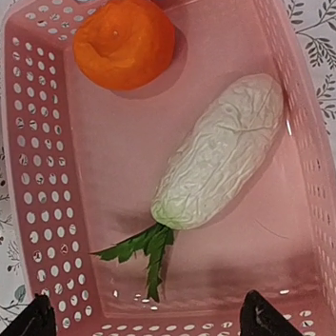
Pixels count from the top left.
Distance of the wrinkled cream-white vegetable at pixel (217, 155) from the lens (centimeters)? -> 20 centimeters.
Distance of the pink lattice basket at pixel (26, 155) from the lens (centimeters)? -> 24 centimeters.
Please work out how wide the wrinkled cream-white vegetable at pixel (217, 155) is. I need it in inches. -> 2 inches.
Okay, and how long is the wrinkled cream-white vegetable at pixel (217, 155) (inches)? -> 5 inches.
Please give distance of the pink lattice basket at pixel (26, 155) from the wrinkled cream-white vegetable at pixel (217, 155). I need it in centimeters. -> 14 centimeters.
